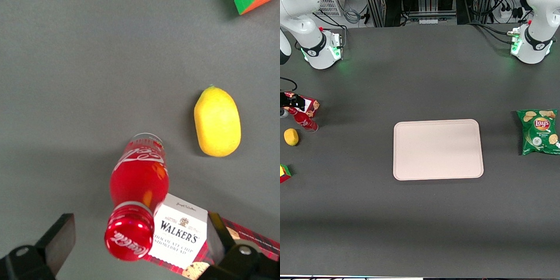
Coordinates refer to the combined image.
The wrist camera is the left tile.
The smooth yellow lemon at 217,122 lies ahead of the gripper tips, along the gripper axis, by 0.10m.
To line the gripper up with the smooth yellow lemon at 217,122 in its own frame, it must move 0.06m up.
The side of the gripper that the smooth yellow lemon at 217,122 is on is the right.
